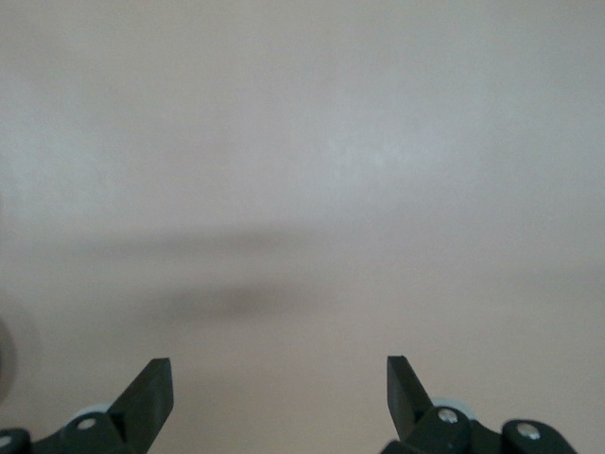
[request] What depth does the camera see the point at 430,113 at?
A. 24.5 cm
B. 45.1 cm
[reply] B.
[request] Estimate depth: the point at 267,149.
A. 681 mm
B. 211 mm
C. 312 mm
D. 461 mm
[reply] D.
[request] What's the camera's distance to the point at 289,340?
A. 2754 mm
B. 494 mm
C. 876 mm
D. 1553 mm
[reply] B.
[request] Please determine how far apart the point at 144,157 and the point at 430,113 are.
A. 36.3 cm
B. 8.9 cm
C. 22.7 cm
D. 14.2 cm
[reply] A.
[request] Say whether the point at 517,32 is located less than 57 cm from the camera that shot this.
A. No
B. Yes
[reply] B.
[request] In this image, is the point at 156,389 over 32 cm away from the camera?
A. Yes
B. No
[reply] B.
